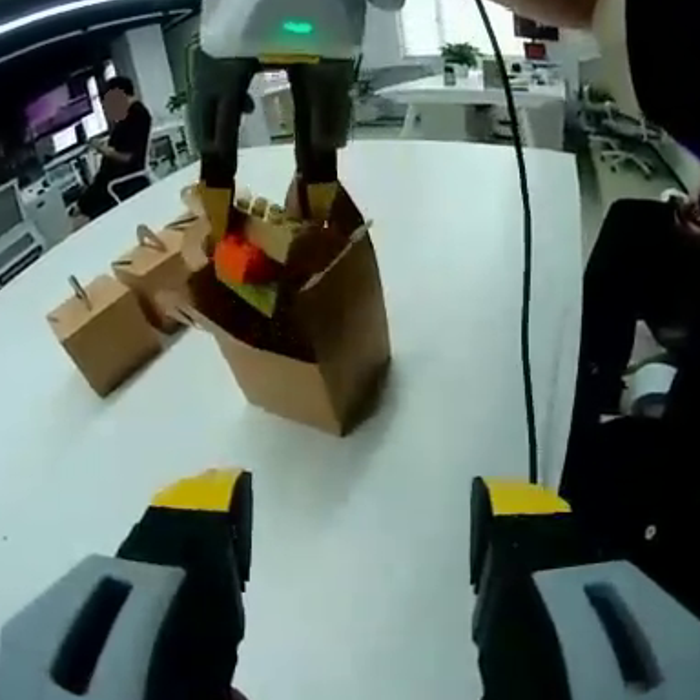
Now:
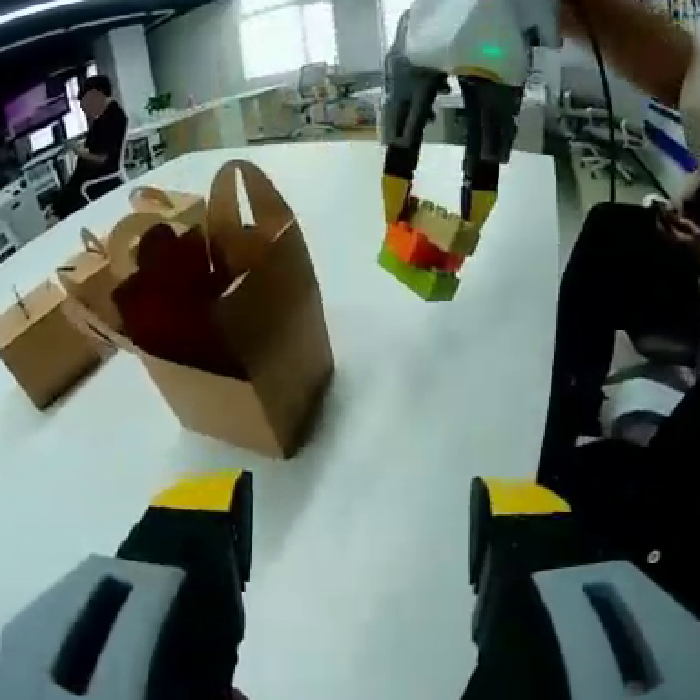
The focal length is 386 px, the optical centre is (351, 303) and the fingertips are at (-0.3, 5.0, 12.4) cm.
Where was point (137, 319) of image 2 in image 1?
[213, 307]
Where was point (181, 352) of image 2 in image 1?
[256, 337]
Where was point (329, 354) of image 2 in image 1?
[387, 342]
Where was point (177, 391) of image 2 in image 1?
[249, 372]
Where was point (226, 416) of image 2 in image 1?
[293, 396]
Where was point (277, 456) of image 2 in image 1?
[337, 434]
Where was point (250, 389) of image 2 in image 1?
[316, 371]
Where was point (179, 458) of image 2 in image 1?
[240, 438]
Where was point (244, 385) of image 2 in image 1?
[311, 368]
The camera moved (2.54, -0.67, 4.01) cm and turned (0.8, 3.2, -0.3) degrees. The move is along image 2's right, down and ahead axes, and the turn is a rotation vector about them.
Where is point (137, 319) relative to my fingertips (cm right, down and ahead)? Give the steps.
In image 1: (213, 307)
Lens distortion: too large to triangulate
Depth by eye ≈ 21.7 cm
Right of the camera ≈ -13.5 cm
Down from the camera ≈ 1.0 cm
Offset = (right, down, depth) − fingertips = (-13.5, 1.0, 21.7) − (-0.3, 5.0, 12.4) = (-13.2, -4.0, 9.3) cm
Between the fingers? no
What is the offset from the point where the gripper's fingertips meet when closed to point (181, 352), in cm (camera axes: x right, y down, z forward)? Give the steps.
In image 1: (256, 337)
Lens distortion: too large to triangulate
Depth by eye ≈ 22.3 cm
Right of the camera ≈ -10.6 cm
Down from the camera ≈ 3.0 cm
Offset = (right, down, depth) − fingertips = (-10.6, 3.0, 22.3) − (-0.3, 5.0, 12.4) = (-10.3, -2.0, 9.9) cm
Between the fingers? no
